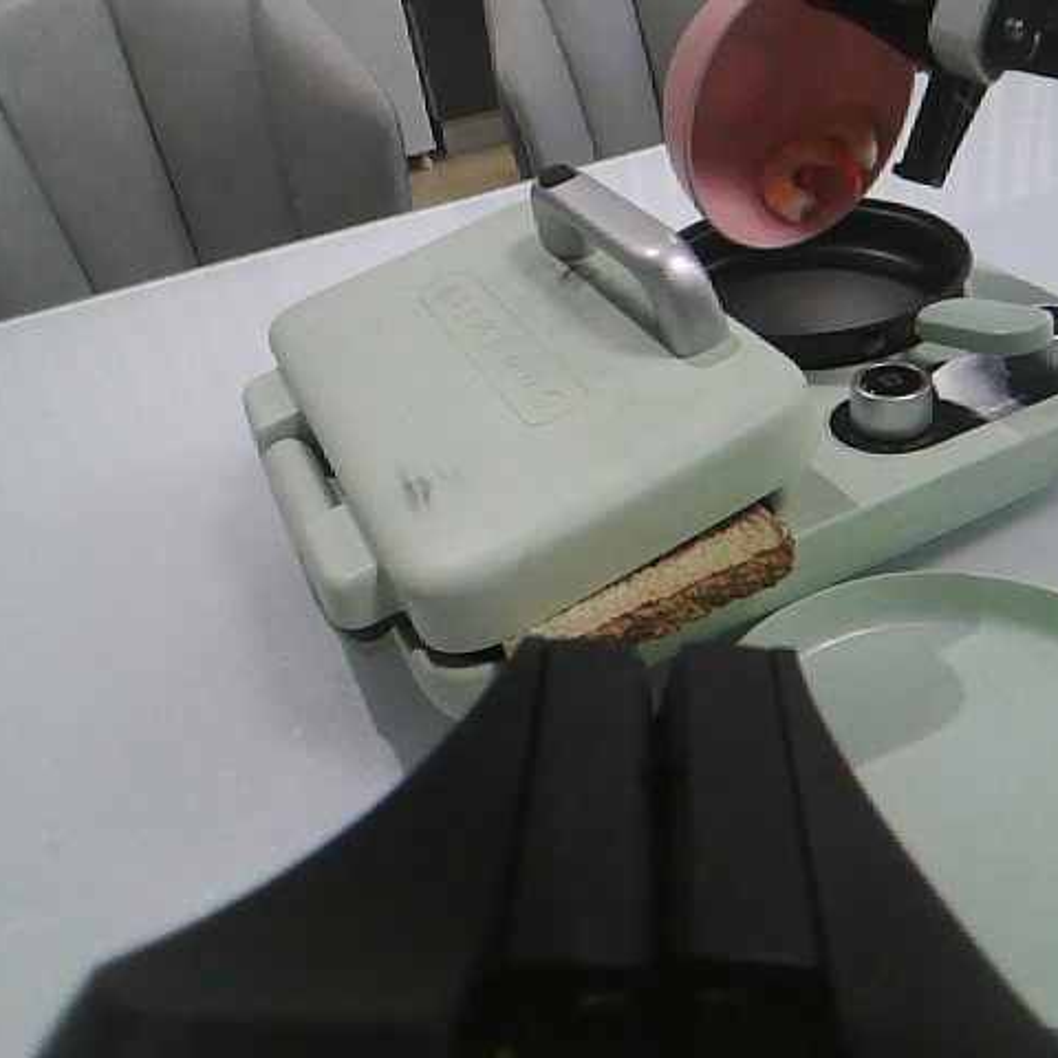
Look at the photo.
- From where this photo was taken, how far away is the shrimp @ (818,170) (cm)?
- about 54.1 cm
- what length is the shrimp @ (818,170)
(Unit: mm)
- about 61 mm
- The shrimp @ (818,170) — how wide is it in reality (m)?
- about 0.036 m
